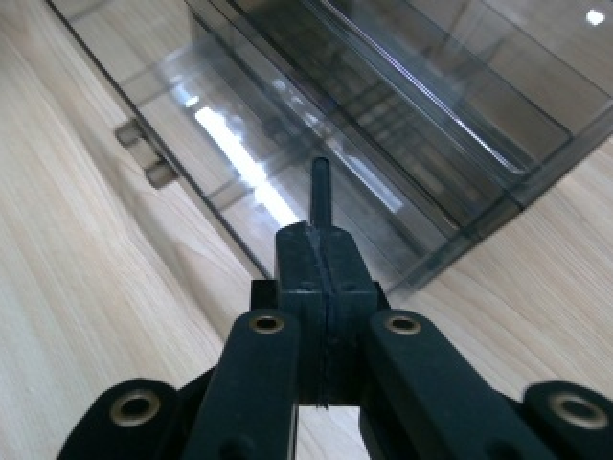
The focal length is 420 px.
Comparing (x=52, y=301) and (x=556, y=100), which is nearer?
(x=52, y=301)

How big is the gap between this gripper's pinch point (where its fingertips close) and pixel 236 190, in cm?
15.7

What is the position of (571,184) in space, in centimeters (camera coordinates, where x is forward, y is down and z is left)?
(29.1, -3.0, -17.7)

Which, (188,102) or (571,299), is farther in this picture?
(188,102)

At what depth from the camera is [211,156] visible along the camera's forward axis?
10.58 inches

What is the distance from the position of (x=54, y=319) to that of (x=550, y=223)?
0.30 m

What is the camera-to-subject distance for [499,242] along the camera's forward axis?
0.27m

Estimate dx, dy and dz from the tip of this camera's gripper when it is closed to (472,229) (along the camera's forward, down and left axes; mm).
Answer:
(68, -7, -69)

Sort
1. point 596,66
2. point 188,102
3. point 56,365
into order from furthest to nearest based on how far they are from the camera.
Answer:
point 188,102, point 596,66, point 56,365

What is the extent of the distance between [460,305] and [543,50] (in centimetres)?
15.1

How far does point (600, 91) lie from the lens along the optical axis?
0.759ft

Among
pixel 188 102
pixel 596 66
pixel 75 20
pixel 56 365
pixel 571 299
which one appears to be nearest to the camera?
pixel 56 365

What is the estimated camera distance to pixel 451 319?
24.2 cm

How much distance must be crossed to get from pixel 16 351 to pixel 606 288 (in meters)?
0.34

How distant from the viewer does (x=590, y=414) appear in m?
0.06

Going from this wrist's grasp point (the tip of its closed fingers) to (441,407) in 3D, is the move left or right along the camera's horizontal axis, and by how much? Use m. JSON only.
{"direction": "right", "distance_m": 0.017}

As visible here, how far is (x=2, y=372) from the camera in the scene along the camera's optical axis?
0.662 ft

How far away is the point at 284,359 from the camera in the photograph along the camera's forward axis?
0.06 m

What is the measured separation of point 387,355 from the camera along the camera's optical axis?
0.214 ft

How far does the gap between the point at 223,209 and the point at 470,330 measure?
0.16m

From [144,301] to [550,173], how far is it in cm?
20.1

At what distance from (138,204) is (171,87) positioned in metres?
0.09

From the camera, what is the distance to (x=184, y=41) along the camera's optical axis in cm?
30.7

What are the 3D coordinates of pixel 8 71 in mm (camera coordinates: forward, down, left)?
(279, -113, 212)

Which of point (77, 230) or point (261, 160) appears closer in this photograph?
point (77, 230)

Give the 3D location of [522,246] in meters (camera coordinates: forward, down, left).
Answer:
(0.267, 0.010, -0.133)

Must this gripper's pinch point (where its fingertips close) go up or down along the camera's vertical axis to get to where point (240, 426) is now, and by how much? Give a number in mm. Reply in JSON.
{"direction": "down", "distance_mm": 17}
